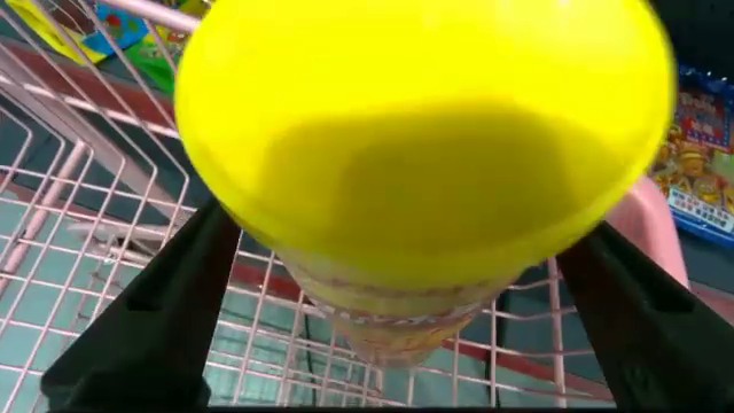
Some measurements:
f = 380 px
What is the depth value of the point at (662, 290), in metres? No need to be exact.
0.08 metres
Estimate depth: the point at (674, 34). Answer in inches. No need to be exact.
17 inches
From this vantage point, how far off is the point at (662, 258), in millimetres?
145 millimetres
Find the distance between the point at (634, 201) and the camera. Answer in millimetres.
156 millimetres
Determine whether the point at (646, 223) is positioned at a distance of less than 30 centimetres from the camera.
yes
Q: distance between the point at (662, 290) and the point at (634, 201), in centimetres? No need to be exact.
9 centimetres
